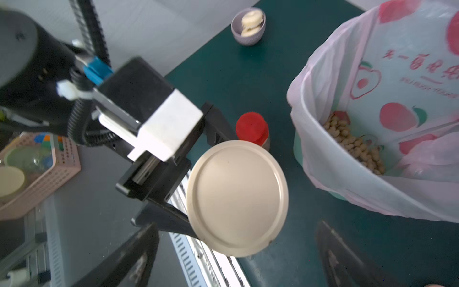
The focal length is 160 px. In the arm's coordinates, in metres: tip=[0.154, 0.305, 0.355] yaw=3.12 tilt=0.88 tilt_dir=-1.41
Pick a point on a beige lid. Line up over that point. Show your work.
Beige lid: pixel (237, 197)
Spot straight below the gripper: (242, 228)
Error right in the image ~ -0.002 m
Error up in the image ~ 0.020 m
Image right, in the arm's axes = (cos(yaw), sin(yaw)) = (cos(3.12), sin(3.12)) = (-1.000, 0.022)
Image up, in the arm's axes = (-sin(yaw), cos(yaw)) = (-0.022, -1.000)
Move = error right * image right + error up * image up = -0.002 * (-1.000, 0.022) + 0.020 * (-0.022, -1.000) = (0.002, -0.020) m
New position = tip + move = (0.154, 0.305) + (0.002, -0.020) = (0.156, 0.285) m
Distance to move = sqrt(0.002**2 + (-0.020)**2) = 0.02010 m
Lined up before the move (within 0.02 m)? 0.02010 >= 0.02, so no
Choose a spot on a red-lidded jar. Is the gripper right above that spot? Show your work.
Red-lidded jar: pixel (252, 129)
Spot straight below the gripper: (242, 228)
Error right in the image ~ -0.010 m (measured parallel to the ground, though from here the point appears right of the landing spot)
Error up in the image ~ 0.164 m
Image right, in the arm's axes = (cos(yaw), sin(yaw)) = (cos(3.12), sin(3.12)) = (-1.000, 0.022)
Image up, in the arm's axes = (-sin(yaw), cos(yaw)) = (-0.022, -1.000)
Move = error right * image right + error up * image up = -0.010 * (-1.000, 0.022) + 0.164 * (-0.022, -1.000) = (0.006, -0.164) m
New position = tip + move = (0.154, 0.305) + (0.006, -0.164) = (0.160, 0.141) m
Distance to move = sqrt(0.006**2 + (-0.164)**2) = 0.164 m
Lined up (within 0.02 m)? 0.164 >= 0.02, so no
